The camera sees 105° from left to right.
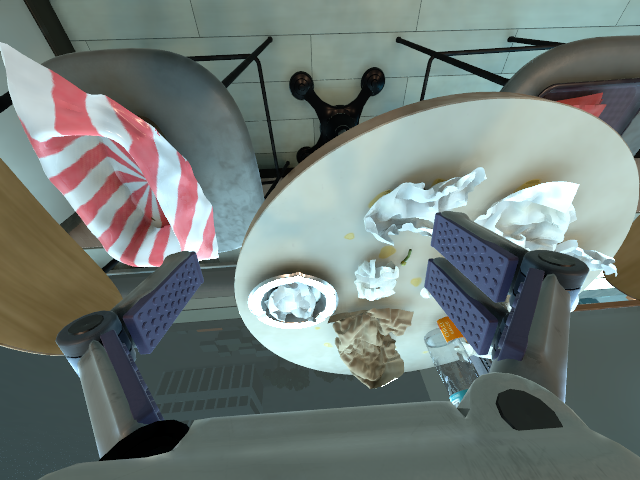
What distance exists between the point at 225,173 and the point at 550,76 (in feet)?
2.537

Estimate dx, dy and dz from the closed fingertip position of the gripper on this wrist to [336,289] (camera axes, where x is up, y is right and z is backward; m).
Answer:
(-0.066, 0.028, -0.249)

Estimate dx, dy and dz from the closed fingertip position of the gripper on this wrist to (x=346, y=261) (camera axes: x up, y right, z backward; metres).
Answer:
(-0.020, 0.039, -0.211)

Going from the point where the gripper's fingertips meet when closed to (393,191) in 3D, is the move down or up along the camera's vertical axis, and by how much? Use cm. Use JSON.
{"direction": "up", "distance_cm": 6.2}

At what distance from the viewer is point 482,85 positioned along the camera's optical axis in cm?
117.4

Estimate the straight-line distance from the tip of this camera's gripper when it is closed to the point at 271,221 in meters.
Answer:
0.171

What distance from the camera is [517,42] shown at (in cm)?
102.4

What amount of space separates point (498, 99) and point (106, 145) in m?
0.729

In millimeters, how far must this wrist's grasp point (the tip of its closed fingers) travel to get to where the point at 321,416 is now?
92

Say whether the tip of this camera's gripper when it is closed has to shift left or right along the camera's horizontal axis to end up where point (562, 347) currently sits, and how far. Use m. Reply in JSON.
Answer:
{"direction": "right", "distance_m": 0.055}

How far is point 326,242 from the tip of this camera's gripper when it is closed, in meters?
0.187

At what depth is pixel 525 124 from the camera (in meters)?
0.240

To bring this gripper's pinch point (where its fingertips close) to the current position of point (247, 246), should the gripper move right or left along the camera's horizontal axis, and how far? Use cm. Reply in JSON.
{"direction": "left", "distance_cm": 8.9}

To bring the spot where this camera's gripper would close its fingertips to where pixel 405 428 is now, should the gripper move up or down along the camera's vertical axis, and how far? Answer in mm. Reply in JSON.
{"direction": "down", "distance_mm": 18}

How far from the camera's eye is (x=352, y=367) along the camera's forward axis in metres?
0.459

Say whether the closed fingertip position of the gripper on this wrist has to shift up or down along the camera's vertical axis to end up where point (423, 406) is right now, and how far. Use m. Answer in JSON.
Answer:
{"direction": "down", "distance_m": 0.017}

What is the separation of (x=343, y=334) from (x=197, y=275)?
0.317m

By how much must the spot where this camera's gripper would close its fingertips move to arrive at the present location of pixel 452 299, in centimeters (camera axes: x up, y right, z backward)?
(-1.7, 6.2, 1.9)

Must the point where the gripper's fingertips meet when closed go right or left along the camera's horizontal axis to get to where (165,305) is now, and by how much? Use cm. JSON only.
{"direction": "left", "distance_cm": 6.0}

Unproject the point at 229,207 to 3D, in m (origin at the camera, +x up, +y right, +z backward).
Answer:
(0.091, -0.252, -0.685)
